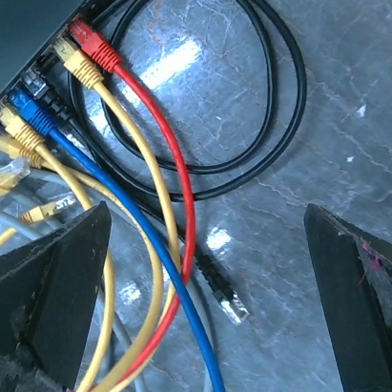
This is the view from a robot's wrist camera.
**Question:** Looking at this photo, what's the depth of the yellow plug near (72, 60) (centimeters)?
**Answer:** 22.6

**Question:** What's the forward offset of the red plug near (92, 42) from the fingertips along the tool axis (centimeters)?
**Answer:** 11.9

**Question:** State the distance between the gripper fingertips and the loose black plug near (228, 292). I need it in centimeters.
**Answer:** 10.7

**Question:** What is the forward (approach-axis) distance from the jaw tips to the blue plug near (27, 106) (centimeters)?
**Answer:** 9.7

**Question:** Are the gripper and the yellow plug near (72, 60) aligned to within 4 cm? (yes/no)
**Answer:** no

